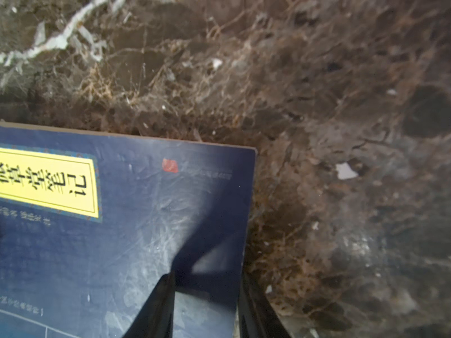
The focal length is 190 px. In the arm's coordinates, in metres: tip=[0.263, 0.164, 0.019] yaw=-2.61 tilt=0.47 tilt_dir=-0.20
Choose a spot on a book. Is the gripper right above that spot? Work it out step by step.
Book: pixel (112, 234)
Going straight down, the gripper lands at: (202, 283)
Offset right in the image ≈ -0.048 m
Offset up in the image ≈ 0.020 m
Image right, in the arm's axes = (cos(yaw), sin(yaw)) = (cos(-2.61), sin(-2.61)) = (-0.862, -0.507)
Image up, in the arm's axes = (-sin(yaw), cos(yaw)) = (0.507, -0.862)
Move = offset right × image right + offset up × image up = -0.048 × (-0.862, -0.507) + 0.020 × (0.507, -0.862) = (0.052, 0.007) m
New position = tip + move = (0.263, 0.164) + (0.052, 0.007) = (0.315, 0.171) m
Length of the move = √(0.052² + 0.007²) = 0.052 m
Lined up (within 0.02 m)? 0.052 ≥ 0.02, so no
